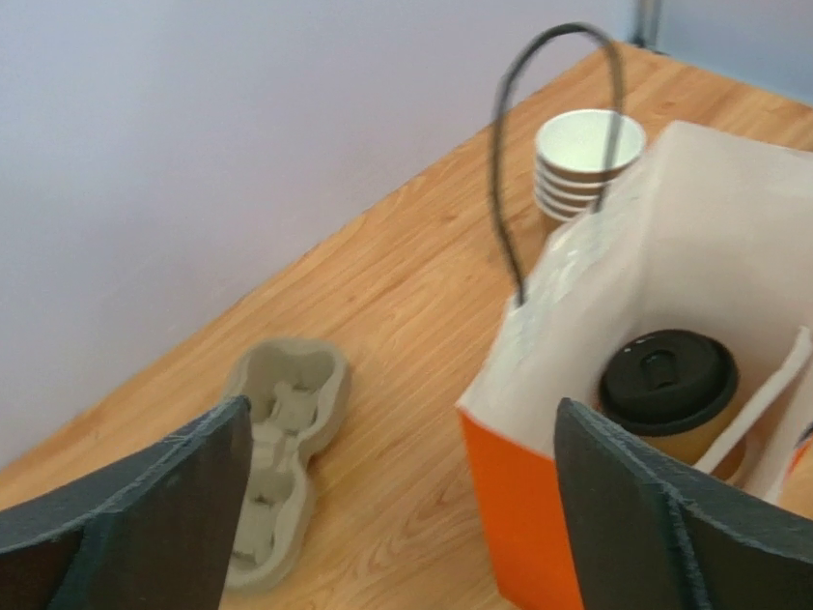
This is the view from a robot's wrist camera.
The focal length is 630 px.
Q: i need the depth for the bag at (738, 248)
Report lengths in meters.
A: 0.366 m.
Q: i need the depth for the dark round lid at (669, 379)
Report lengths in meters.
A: 0.403 m.
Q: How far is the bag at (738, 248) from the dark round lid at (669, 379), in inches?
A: 3.6 in.
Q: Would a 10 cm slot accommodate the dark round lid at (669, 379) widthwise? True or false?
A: True.
